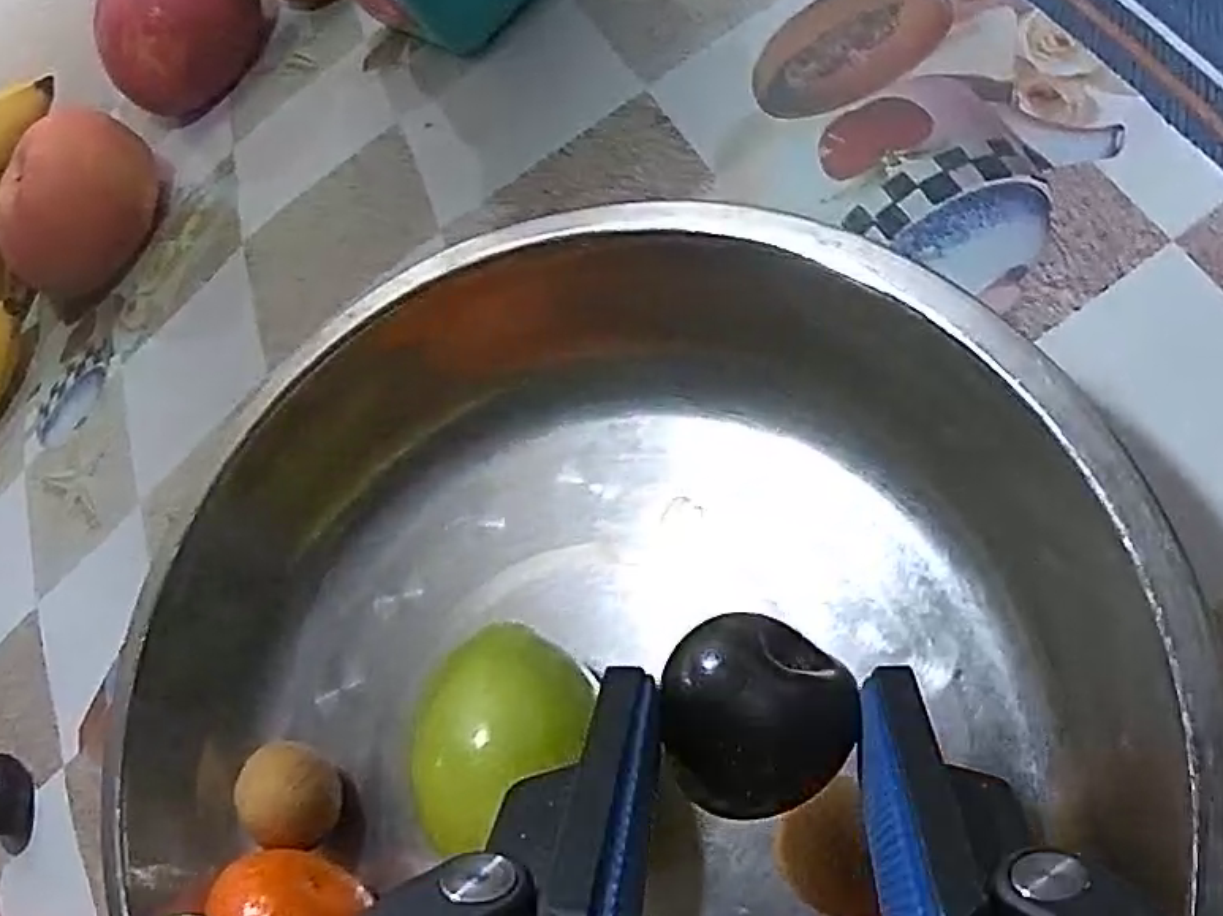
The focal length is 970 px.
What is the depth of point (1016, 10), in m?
0.21
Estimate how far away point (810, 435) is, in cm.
18.7
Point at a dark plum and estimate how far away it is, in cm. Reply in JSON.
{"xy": [760, 733], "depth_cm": 11.7}
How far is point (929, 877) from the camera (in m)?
0.08
